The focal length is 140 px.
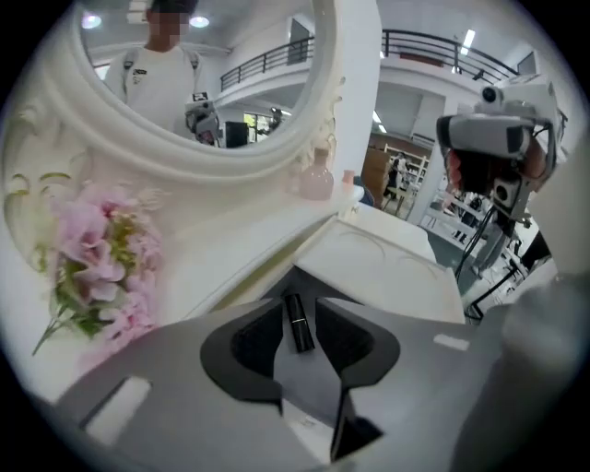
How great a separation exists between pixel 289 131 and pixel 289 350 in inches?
14.69

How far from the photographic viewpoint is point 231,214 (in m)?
0.218

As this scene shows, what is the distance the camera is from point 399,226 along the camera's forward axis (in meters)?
0.437

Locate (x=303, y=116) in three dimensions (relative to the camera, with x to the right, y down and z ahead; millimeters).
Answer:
(17, -260, 256)

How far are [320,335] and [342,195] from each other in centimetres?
33.7

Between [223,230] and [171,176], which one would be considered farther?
[223,230]

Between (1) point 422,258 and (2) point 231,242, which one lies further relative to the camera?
(1) point 422,258

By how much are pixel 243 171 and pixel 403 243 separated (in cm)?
43.9

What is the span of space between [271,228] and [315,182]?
15.7 cm

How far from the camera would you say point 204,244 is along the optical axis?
15.7 centimetres

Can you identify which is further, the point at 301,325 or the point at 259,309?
the point at 301,325

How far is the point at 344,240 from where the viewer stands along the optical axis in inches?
8.84

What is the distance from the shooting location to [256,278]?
0.158m

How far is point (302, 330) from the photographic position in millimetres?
151

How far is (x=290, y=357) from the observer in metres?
0.137

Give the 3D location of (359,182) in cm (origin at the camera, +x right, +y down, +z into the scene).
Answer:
(42.0, -34.4, 85.5)

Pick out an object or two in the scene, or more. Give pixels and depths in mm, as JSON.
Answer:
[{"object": "slim black lipstick", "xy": [297, 324], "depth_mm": 156}]

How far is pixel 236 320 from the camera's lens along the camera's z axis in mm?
71
